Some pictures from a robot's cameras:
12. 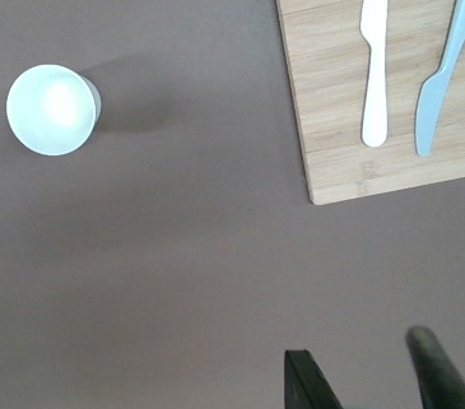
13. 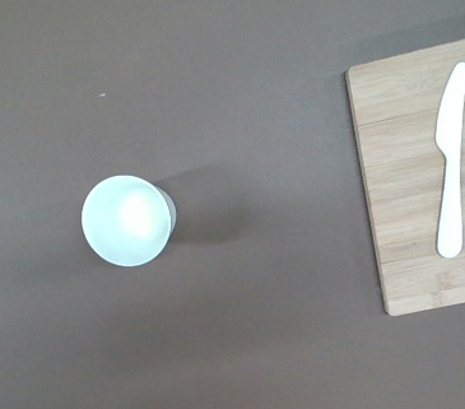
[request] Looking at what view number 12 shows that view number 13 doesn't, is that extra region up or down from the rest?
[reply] Down.
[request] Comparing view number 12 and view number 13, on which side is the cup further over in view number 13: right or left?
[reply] Right.
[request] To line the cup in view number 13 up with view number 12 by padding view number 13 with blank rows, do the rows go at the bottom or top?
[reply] Bottom.
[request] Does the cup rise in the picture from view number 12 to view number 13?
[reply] No.
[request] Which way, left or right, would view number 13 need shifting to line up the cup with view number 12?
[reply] Left.
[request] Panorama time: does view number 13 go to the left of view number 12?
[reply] Yes.
